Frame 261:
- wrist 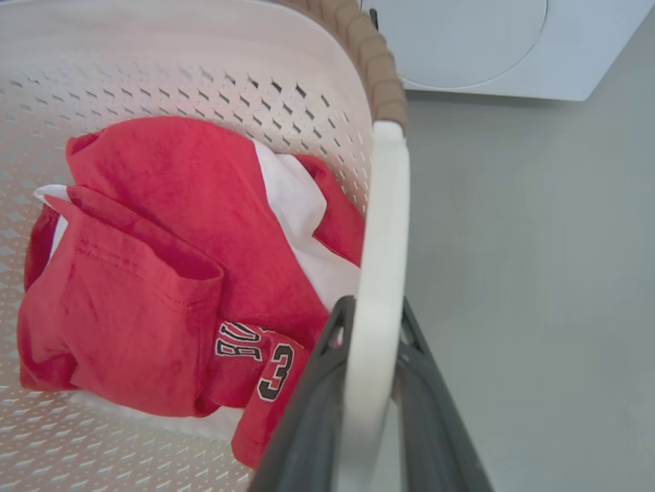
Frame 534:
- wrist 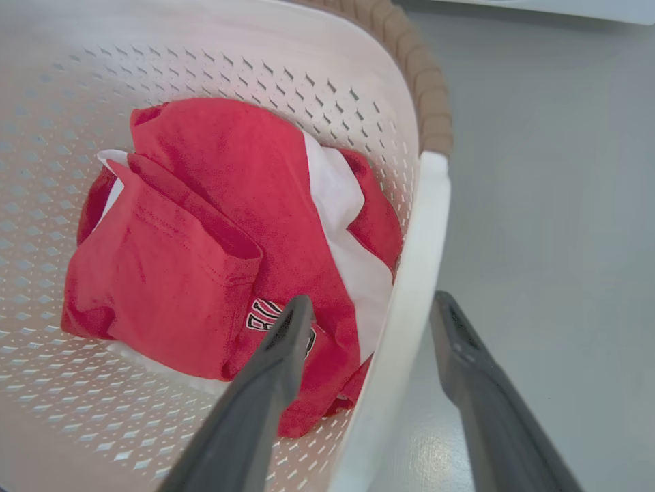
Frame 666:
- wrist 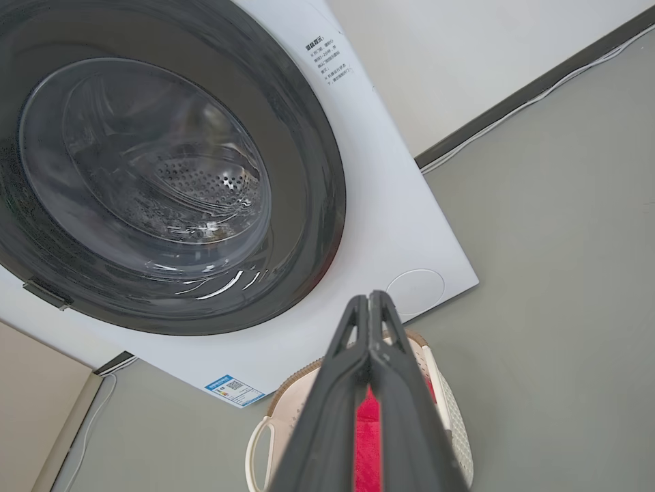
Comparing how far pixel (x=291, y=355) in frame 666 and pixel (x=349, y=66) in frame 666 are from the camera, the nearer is pixel (x=349, y=66) in frame 666.
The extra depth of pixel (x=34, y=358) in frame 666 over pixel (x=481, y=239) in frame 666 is 0.679 metres.
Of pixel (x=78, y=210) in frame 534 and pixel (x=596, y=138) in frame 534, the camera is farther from pixel (x=78, y=210) in frame 534.
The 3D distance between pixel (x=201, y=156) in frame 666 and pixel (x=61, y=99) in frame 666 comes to 0.153 metres.
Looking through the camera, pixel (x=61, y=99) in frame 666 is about 0.384 metres away.
